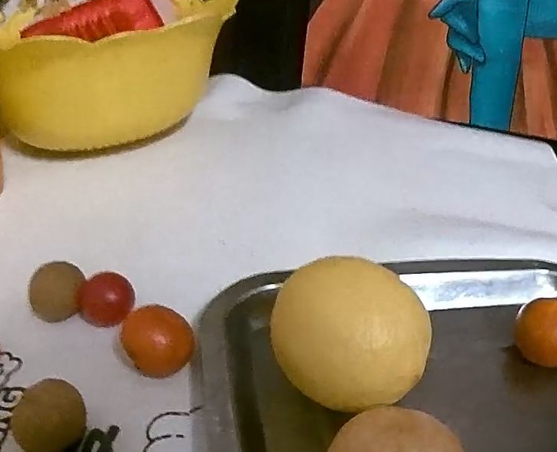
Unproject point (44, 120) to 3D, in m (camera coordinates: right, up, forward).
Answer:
(-0.167, 0.082, 0.381)

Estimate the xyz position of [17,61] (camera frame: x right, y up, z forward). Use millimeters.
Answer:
(-176, 117, 343)

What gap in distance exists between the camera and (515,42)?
0.72 meters

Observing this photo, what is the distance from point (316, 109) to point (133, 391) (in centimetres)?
35.5

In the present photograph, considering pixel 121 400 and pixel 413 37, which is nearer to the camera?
pixel 121 400

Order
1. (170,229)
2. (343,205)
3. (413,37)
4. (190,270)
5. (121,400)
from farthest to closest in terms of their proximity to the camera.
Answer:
(413,37), (343,205), (170,229), (190,270), (121,400)

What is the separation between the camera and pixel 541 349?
0.22 metres

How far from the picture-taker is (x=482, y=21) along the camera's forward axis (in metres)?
0.72

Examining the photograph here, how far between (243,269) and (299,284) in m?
0.10

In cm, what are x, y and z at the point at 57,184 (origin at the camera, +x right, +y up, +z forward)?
(-15.4, 3.5, 37.8)

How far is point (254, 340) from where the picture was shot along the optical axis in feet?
0.79

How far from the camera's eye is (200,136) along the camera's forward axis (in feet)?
1.48

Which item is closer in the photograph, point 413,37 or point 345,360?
point 345,360

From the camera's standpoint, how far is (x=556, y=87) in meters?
0.75

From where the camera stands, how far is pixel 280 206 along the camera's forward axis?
35.5 centimetres

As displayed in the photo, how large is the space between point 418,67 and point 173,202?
52.2 cm

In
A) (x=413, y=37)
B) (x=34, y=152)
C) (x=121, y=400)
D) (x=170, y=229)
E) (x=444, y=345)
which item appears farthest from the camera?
(x=413, y=37)

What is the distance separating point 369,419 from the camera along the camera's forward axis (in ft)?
0.53

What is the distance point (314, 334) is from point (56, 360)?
120mm

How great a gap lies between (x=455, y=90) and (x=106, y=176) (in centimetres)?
55.0

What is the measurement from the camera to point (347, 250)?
313mm

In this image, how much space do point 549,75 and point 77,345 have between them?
0.74 meters

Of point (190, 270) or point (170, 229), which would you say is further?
point (170, 229)
